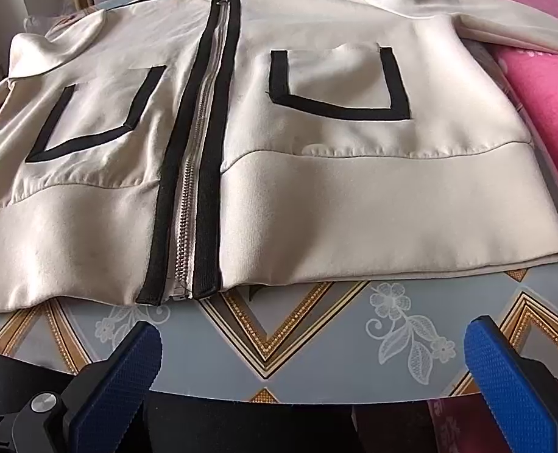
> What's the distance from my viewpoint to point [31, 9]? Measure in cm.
124.7 cm
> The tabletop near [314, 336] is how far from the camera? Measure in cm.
19.2 cm
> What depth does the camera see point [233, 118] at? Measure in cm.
29.0 cm
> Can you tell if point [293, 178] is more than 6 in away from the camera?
Yes
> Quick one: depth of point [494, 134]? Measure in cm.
23.9 cm
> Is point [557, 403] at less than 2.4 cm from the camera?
No
